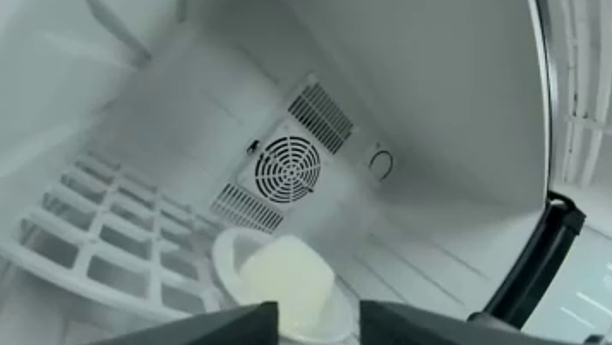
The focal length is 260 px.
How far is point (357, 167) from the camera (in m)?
0.35
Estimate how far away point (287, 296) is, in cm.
16.8
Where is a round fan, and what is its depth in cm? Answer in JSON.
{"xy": [290, 163], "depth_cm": 28.6}
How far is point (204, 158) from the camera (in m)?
0.24
